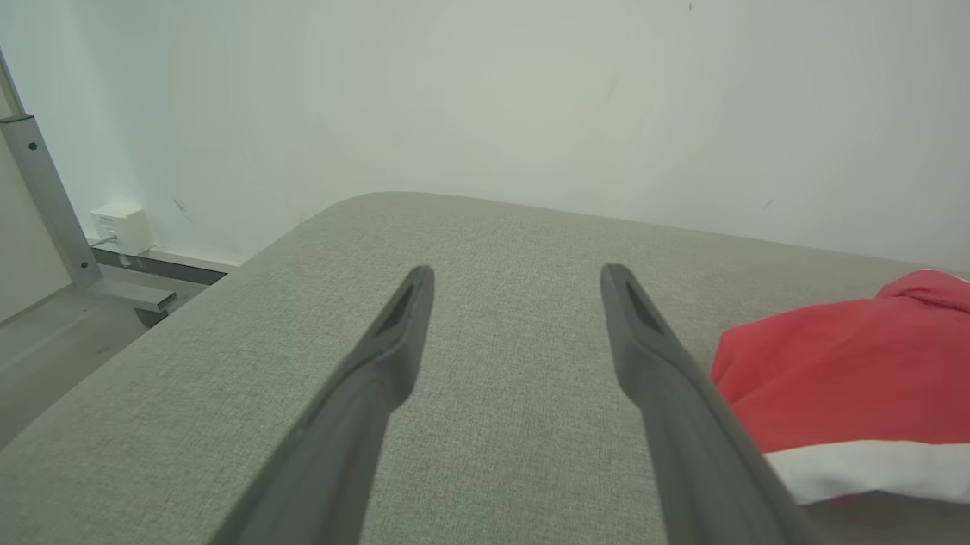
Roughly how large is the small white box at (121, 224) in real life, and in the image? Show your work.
True span ≈ 10.7 cm
Edge pixels: (113, 203), (133, 255)
Span in pixels = √((133 − 113)² + (255 − 203)²) = 56 px
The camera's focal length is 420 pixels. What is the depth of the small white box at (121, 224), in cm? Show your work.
Distance = focal length × true span / span in pixels = 420 × 10.7 / 56 = 80.2 cm
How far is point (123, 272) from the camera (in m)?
0.817
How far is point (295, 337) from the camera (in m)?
0.284
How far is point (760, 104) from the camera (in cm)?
57.5
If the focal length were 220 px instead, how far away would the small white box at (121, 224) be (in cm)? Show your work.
Distance = focal length × true span / span in pixels = 220 × 10.7 / 56 = 42.0 cm
